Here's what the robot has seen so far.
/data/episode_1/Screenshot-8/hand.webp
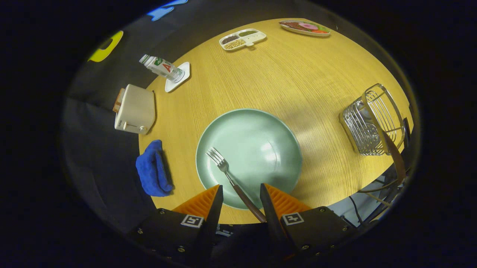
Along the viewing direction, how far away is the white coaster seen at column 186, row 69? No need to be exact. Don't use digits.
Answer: Three hundred sixty millimetres
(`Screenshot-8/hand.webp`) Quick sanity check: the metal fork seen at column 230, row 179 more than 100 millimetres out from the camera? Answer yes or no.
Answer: Yes
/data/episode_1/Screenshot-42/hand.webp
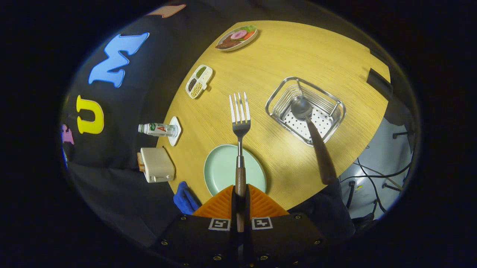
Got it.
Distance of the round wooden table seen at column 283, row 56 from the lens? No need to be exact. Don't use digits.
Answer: Two hundred seventy-five millimetres
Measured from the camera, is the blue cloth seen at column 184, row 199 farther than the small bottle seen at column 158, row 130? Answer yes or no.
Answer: No
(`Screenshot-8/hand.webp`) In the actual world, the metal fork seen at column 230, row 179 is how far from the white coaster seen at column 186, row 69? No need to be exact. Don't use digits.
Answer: Four hundred sixty-two millimetres
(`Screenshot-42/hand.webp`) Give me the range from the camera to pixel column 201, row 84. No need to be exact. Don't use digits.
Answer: Four hundred fifty-six millimetres
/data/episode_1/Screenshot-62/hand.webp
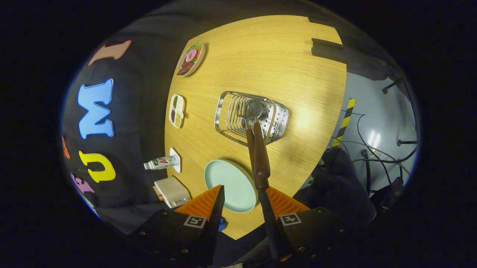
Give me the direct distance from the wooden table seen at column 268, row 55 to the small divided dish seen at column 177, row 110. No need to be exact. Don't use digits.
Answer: Five hundred six millimetres
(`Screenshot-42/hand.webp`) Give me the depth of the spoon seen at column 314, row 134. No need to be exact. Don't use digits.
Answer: One hundred thirty-three millimetres
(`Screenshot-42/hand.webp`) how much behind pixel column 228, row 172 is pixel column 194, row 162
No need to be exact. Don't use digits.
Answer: One hundred nine millimetres
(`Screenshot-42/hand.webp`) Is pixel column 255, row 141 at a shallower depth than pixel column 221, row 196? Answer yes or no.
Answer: No
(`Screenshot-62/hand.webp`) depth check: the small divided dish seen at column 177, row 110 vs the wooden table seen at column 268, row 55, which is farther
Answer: The small divided dish
